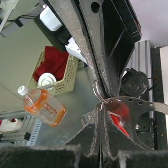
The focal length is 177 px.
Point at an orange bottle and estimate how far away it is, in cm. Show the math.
Location: (44, 107)
Edge pixels: (18, 88), (63, 118)
Size in the image = √((63 − 18)² + (118 − 88)²) = 54 px
True size ≈ 19.6 cm
Distance = focal length × true size ÷ size in the image = 177 × 19.6 ÷ 54 = 64.2 cm
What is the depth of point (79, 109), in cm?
69.2
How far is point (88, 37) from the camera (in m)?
0.157
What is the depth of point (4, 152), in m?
0.033
